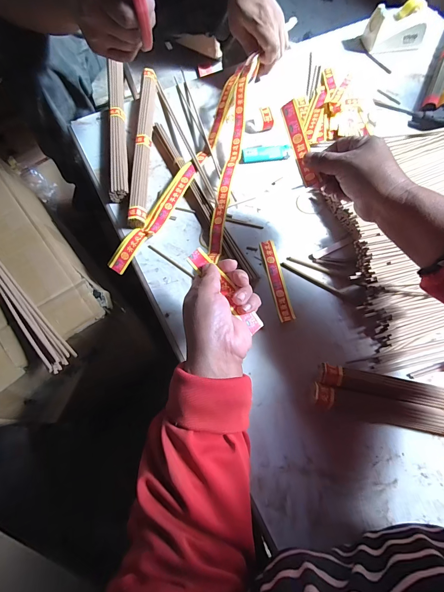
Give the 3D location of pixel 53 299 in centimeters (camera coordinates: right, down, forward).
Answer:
(-24.2, 0.6, 42.8)

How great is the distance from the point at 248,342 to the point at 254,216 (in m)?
0.228

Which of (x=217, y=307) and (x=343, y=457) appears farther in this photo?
(x=343, y=457)

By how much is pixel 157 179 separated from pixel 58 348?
289mm

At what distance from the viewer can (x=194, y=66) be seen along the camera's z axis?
1.187m

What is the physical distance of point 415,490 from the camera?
1.047ft

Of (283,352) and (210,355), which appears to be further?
(283,352)

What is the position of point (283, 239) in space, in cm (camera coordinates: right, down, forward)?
(8.9, -8.2, 43.0)

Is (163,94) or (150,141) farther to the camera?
(163,94)

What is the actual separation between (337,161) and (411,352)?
243 millimetres

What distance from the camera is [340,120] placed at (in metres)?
0.500

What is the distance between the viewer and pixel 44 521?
0.706 metres

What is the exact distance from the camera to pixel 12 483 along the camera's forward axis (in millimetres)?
686

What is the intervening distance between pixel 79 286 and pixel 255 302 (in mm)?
280

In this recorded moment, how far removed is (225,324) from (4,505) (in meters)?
0.769

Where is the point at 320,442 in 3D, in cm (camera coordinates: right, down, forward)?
(11.1, 16.5, 33.3)

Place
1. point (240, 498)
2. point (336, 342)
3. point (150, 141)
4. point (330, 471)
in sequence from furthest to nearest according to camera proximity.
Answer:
1. point (150, 141)
2. point (336, 342)
3. point (330, 471)
4. point (240, 498)

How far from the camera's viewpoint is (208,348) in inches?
10.38

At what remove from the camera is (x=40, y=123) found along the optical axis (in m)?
0.588

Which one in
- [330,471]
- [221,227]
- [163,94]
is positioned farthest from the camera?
[163,94]

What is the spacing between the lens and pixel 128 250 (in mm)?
416

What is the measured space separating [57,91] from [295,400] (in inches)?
26.65

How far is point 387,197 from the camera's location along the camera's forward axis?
0.915 feet
